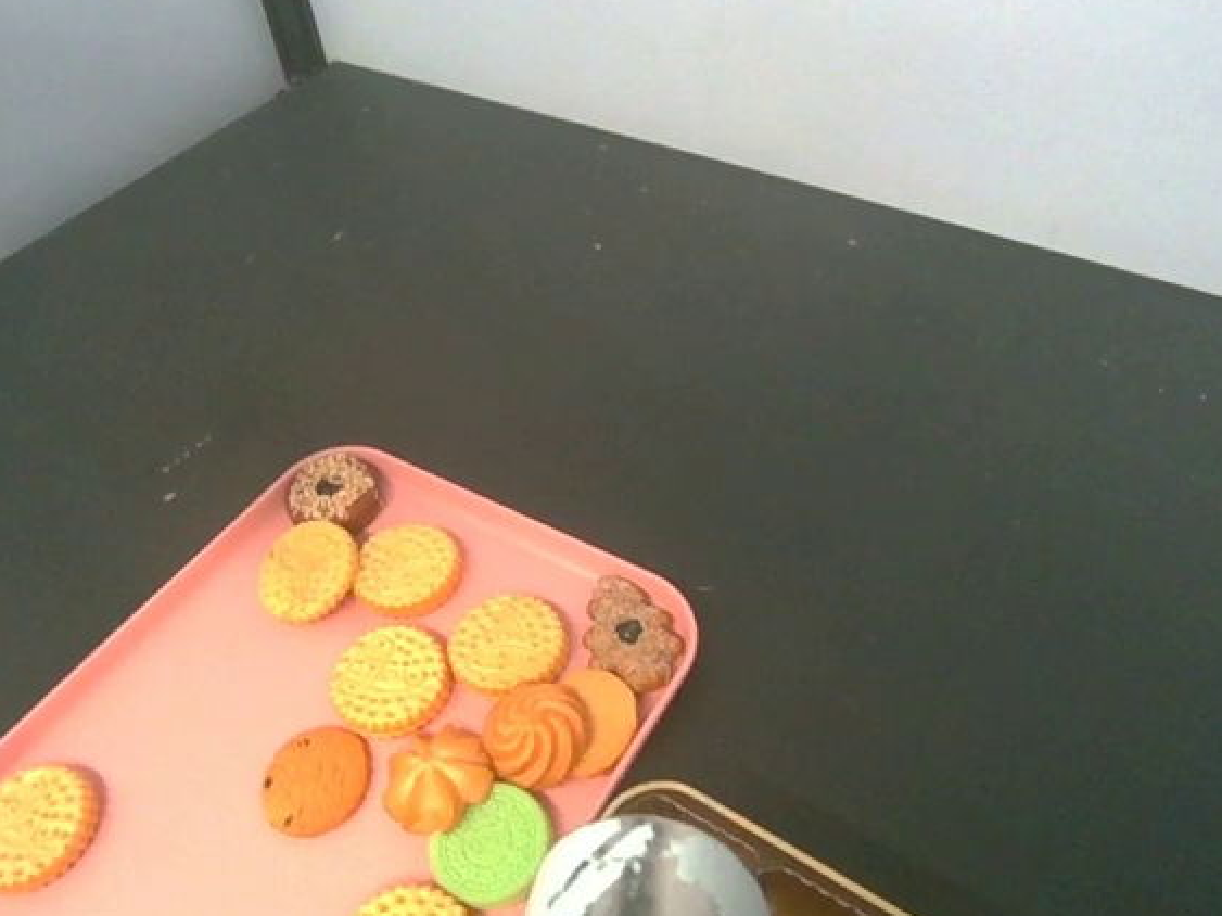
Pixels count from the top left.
Query: If you stood behind the camera looking the way it points, which hand would be on the side of the orange cookie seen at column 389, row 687: left or right?
Result: left
Query: Bucketing x into two bins where bin 0 is the left half, which does the orange cookie fall in, column 0 or column 1?
Result: column 0
